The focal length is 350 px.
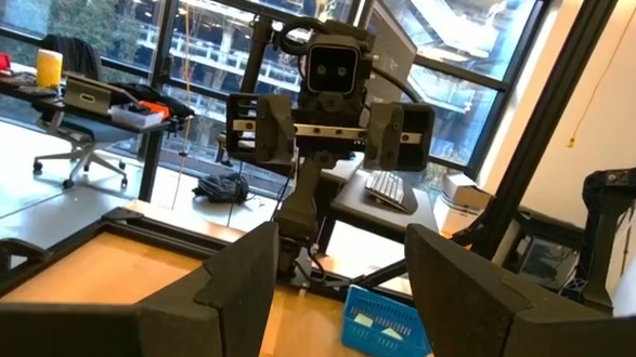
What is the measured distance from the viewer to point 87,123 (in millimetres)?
2622

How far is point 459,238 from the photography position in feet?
2.21

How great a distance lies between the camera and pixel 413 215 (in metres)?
1.19

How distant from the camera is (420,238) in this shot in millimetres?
91

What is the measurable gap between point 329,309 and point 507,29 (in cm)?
346.3

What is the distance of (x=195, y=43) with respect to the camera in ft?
10.94

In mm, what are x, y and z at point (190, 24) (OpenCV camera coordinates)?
(-1220, -1472, 3293)

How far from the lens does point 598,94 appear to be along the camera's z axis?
2.66 metres

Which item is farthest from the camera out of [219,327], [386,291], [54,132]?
[54,132]

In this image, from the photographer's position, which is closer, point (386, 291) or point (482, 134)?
point (386, 291)

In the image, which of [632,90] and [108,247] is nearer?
[108,247]

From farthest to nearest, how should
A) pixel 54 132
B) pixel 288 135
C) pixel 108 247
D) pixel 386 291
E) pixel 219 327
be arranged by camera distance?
pixel 54 132, pixel 386 291, pixel 108 247, pixel 288 135, pixel 219 327

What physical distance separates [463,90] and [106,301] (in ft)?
11.35

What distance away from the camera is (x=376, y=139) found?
31.7 cm

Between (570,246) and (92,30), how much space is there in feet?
15.90

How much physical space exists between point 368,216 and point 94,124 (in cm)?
250.1

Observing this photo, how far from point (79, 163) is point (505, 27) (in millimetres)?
3851

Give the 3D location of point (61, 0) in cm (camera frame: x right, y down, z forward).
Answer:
(-244.4, -169.6, 324.2)

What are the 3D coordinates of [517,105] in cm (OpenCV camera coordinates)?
(170.4, -62.6, 300.9)

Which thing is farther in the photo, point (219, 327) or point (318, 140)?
point (318, 140)

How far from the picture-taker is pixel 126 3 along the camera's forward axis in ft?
10.66

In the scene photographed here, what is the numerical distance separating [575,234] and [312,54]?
3594mm

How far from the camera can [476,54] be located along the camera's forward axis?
3271 mm
